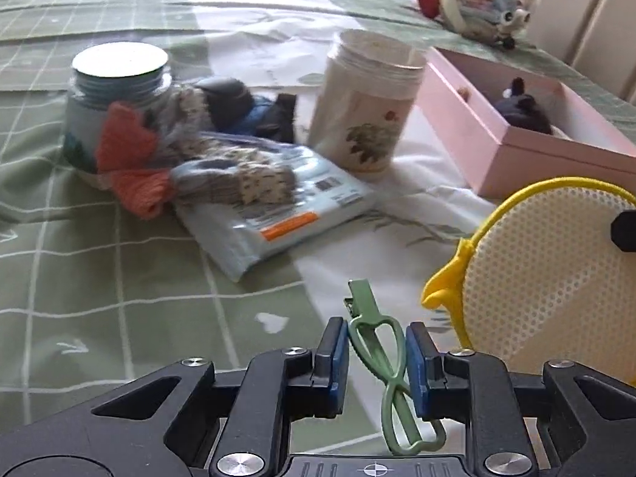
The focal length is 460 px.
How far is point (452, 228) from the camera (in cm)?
32.7
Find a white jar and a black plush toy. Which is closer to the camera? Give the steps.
White jar: at (373, 75), depth ≈ 30.2 cm
Black plush toy: at (519, 107), depth ≈ 39.5 cm
Comparison: 30.2 < 39.5
Closer to the camera: white jar
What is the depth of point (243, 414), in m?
0.074
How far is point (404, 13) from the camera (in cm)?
95.9
